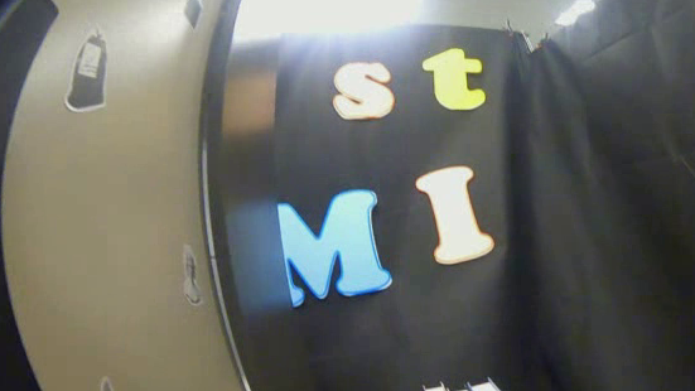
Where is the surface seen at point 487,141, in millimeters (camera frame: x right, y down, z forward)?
(414, -194, 1177)

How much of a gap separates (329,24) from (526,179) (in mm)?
947

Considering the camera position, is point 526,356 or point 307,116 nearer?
point 526,356

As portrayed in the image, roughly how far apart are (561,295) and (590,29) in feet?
2.759

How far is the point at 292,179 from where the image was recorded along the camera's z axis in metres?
1.142

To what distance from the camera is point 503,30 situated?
1365 millimetres

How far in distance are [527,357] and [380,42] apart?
1.258 metres

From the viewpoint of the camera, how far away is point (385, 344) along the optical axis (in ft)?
3.231

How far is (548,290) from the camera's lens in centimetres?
92.7

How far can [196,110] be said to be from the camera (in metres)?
0.360

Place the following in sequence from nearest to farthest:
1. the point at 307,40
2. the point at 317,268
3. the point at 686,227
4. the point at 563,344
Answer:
the point at 686,227, the point at 563,344, the point at 317,268, the point at 307,40

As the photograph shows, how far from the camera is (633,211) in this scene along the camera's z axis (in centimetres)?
70.6

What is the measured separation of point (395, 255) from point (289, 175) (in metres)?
0.393

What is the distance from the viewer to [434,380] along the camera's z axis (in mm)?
941

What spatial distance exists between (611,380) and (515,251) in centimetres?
48.6

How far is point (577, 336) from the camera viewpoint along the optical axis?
796 mm

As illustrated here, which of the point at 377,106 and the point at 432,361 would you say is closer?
the point at 432,361

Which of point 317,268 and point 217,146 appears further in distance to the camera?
point 317,268

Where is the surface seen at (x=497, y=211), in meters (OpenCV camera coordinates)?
(0.424, 0.047, 1.089)

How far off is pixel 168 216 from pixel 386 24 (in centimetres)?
133.2

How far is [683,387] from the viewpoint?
1.573 ft

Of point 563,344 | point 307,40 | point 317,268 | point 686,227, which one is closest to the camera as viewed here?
point 686,227

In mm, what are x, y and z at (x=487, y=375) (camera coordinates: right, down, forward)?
(352, 546, 931)
